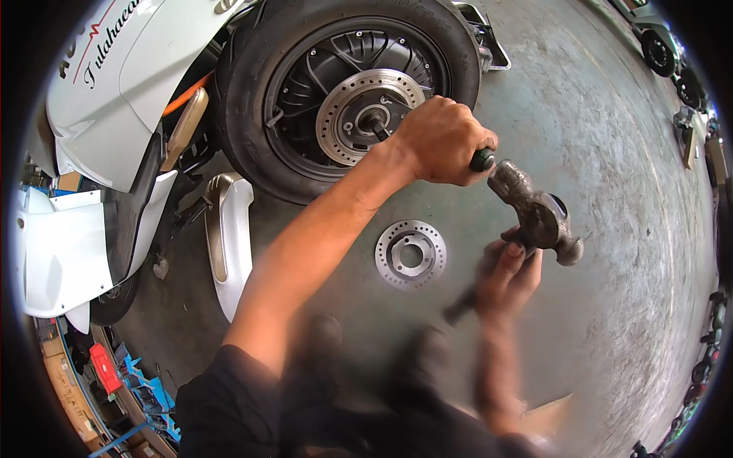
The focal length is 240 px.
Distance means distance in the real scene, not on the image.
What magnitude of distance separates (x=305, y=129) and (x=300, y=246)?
22.1cm

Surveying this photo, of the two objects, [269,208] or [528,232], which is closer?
[528,232]

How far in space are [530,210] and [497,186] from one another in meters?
0.038

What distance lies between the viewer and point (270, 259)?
0.231 m

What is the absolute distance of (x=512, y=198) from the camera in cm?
17.9

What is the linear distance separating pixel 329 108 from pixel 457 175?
0.629 feet

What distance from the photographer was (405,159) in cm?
22.0

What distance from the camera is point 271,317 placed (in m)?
0.223

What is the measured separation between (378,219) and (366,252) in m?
0.087

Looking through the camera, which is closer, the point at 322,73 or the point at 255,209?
the point at 322,73

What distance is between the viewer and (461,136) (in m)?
0.185

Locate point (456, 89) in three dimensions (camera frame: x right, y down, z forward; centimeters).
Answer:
(14.6, -26.9, 34.4)

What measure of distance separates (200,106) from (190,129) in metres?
0.037

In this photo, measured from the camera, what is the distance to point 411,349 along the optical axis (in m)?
0.559

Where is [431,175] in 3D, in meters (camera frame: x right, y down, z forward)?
(0.056, -0.063, 0.228)

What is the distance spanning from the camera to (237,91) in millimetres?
213

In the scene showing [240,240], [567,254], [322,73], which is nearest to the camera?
[567,254]

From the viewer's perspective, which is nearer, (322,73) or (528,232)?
(528,232)

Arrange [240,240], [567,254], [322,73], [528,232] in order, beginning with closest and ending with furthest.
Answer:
[567,254] → [528,232] → [322,73] → [240,240]

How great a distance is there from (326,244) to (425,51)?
1.101 ft

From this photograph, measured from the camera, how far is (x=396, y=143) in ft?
0.743

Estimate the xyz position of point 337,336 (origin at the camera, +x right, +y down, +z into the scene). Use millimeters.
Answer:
(-97, 250, 553)

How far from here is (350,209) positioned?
23.0cm
